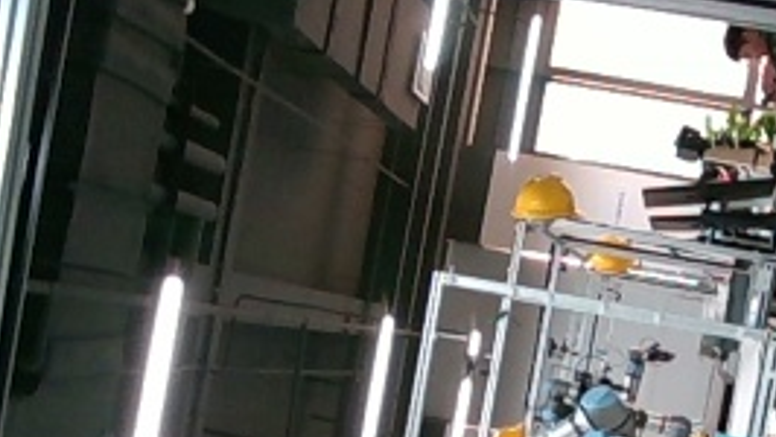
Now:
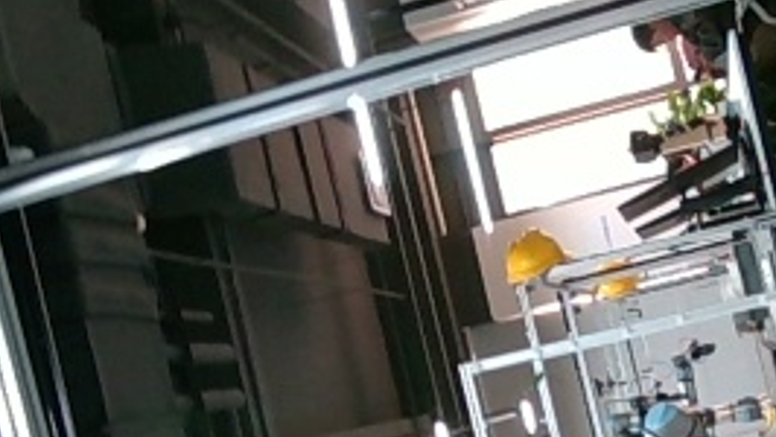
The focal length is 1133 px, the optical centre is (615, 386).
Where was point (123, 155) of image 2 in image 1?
out of view
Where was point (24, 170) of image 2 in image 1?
out of view
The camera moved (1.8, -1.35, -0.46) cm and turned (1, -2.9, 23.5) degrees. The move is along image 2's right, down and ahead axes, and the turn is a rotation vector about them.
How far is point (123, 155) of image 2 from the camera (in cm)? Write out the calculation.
Match in image 1: out of view, so can't triangulate
Depth by eye: about 139.6 cm
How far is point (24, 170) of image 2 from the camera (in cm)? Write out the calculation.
Match in image 1: out of view, so can't triangulate
Depth by eye: about 138.1 cm
